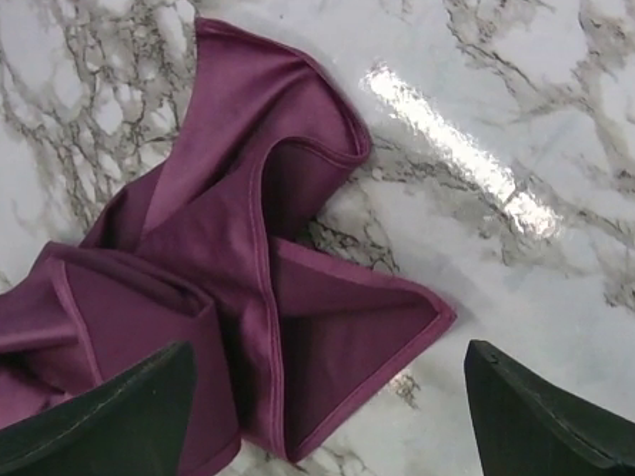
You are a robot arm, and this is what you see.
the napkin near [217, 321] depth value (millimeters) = 283
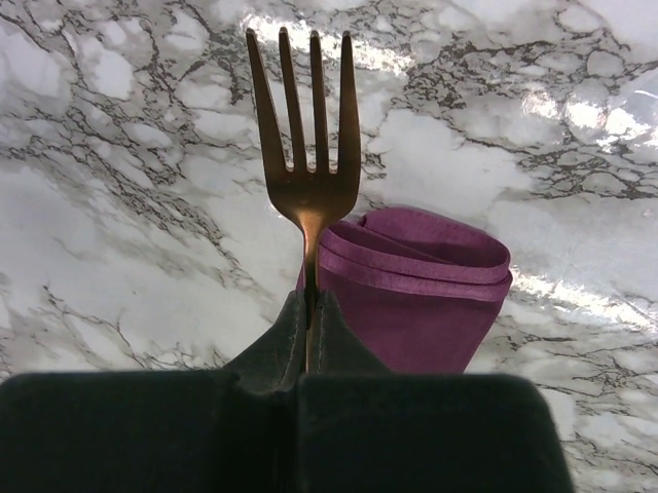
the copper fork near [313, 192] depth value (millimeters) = 117
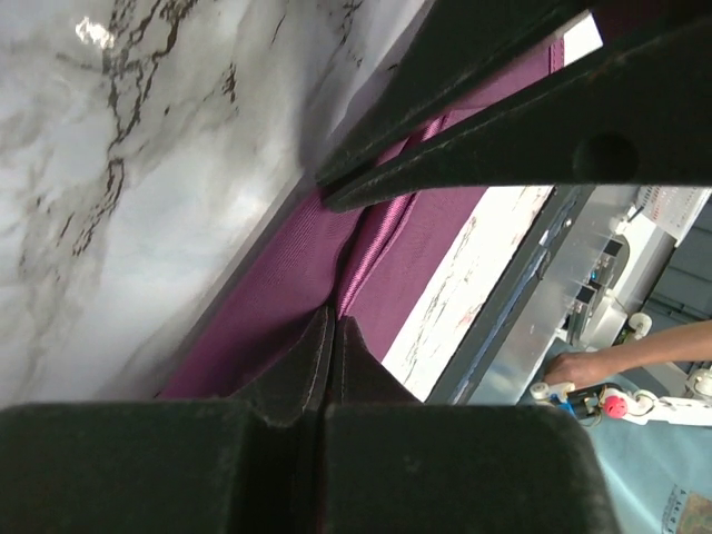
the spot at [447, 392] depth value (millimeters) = 380
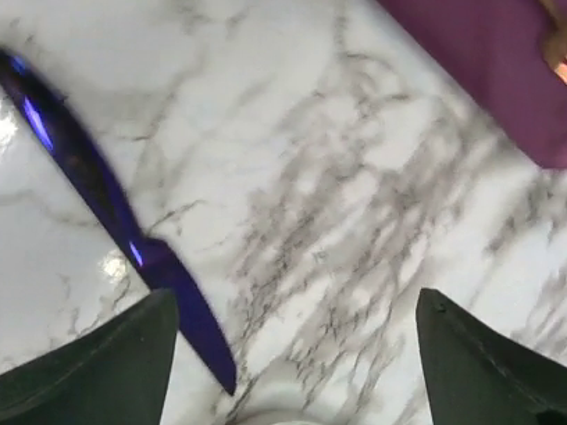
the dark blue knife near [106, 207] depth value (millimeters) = 231
